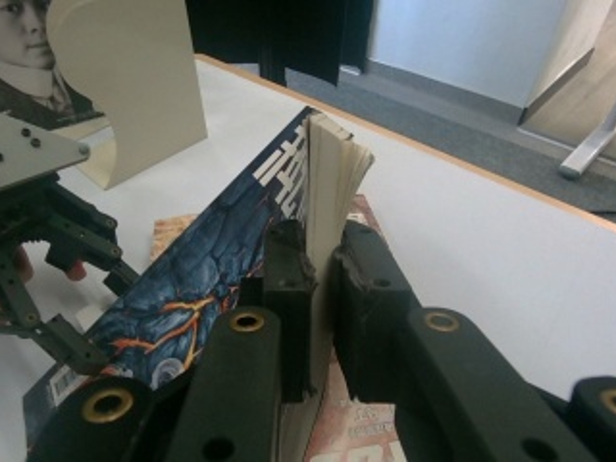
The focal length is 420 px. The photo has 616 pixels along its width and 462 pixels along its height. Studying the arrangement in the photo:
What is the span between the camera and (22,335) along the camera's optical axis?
8.61 inches

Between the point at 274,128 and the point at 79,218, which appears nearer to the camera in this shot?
the point at 79,218

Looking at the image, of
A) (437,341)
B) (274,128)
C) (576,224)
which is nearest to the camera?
(437,341)

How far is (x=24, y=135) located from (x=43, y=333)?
0.347 feet

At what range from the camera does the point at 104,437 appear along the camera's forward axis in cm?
4.9

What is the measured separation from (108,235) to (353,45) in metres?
1.98

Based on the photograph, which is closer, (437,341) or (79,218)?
(437,341)

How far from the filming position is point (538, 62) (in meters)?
1.58

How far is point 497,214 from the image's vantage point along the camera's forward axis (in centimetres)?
39.5

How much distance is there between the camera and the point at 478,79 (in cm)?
174.9

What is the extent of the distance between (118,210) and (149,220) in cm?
3.7

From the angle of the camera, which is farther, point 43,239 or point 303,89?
point 303,89

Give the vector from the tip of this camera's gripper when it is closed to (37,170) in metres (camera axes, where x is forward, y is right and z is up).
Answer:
(0.093, -0.141, 0.038)

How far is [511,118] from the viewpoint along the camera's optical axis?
1.73m

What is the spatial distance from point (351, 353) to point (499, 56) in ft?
6.09

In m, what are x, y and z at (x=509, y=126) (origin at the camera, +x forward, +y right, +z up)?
(1.734, 0.806, 0.423)

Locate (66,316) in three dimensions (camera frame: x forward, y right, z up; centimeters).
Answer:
(30.6, -18.4, -6.5)

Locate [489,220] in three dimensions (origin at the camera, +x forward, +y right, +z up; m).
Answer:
(0.389, 0.163, 0.010)

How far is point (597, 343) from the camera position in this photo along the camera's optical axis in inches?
11.80

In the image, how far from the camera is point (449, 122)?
176.9 centimetres

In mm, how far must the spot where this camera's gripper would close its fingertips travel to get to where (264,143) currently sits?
391

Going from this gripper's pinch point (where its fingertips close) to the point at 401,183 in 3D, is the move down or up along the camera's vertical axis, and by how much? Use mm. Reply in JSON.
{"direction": "up", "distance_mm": 54}

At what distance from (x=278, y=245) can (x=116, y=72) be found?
347mm

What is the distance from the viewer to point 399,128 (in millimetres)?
1731

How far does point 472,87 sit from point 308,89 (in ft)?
2.34

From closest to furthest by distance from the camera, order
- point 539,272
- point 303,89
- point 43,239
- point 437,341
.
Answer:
point 437,341 → point 43,239 → point 539,272 → point 303,89

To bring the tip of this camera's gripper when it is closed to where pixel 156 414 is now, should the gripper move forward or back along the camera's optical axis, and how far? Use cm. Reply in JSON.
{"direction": "back", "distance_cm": 5.5}
